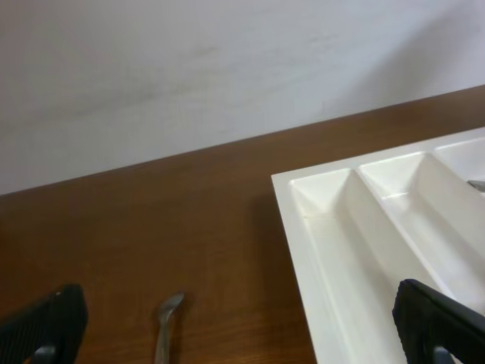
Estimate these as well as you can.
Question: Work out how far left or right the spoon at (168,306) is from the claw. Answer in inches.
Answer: 2.8 inches left.

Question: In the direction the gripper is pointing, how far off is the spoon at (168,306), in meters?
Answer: 0.159 meters.

